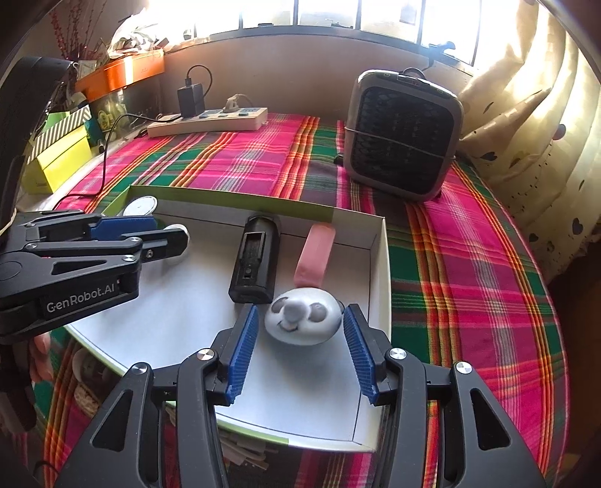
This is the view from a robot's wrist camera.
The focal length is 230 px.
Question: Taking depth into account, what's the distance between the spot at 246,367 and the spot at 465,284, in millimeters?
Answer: 189 mm.

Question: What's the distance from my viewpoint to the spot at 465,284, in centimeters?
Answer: 16.6 cm.

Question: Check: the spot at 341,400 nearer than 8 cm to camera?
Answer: No.

